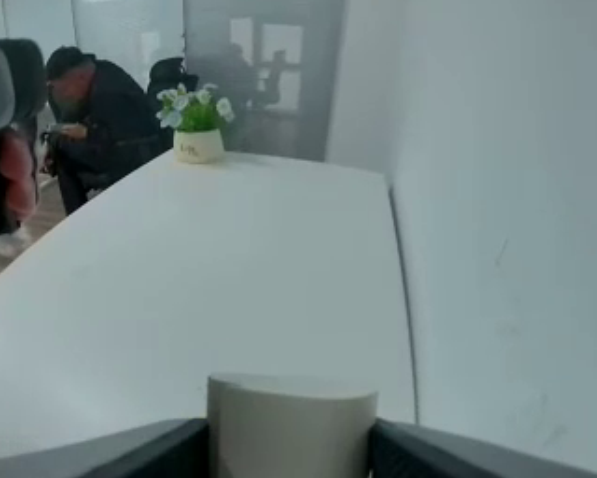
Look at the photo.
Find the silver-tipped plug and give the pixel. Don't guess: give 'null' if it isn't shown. null
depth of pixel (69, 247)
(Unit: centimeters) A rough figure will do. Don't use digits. Thirty-six centimetres.
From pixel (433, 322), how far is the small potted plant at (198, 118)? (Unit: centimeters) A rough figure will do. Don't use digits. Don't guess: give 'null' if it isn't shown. Sixty-four centimetres.
